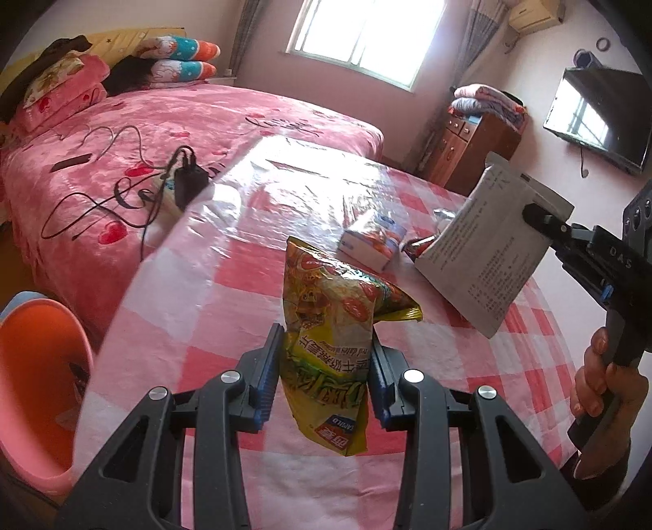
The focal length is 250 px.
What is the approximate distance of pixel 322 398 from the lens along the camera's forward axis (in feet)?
0.302

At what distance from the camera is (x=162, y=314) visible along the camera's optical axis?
0.437 ft

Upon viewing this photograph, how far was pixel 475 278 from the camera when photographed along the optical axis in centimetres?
17.8

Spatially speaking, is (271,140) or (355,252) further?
(271,140)

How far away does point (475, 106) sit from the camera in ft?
3.547

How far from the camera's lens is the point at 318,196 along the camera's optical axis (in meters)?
0.321

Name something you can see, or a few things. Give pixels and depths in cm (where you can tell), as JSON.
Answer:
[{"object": "TV", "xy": [599, 118]}, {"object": "red wrapper", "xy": [420, 245]}, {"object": "small carton", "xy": [373, 243], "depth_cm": 23.5}, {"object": "power strip", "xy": [186, 179], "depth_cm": 30.0}, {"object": "wooden dresser", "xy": [473, 151], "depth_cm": 123.4}, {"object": "checked tablecloth", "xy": [228, 285], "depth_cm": 18.3}]

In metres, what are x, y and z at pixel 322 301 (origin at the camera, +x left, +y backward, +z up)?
(0.000, -0.099, -0.014)

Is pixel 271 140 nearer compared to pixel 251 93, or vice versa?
pixel 271 140

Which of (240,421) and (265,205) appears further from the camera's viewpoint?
(265,205)

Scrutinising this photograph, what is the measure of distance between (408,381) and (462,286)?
0.146 meters

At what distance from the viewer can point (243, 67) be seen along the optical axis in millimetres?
2107

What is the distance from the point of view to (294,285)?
0.107 metres

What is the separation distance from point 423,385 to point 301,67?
294.1cm

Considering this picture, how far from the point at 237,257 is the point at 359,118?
262.0cm

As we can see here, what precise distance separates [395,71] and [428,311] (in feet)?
8.983

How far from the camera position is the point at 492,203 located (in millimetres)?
167

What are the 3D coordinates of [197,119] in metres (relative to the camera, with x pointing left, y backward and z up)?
(0.461, -0.723, 0.542)
